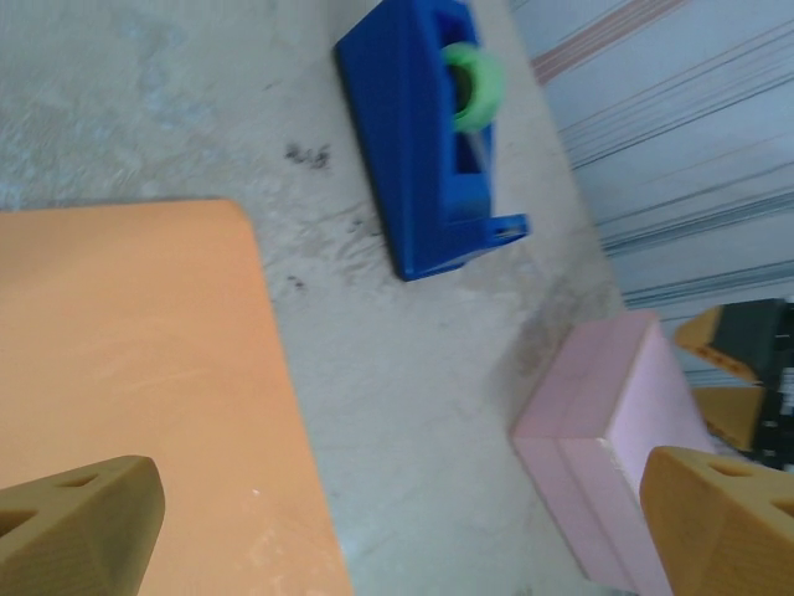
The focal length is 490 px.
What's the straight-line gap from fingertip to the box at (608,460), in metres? about 0.247 m
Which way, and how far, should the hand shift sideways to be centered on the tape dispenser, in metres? right: 0.017 m
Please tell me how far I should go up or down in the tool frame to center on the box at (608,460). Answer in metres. down: 0.147 m
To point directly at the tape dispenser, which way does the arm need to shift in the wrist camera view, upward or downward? up
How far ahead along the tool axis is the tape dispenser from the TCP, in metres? about 0.202 m
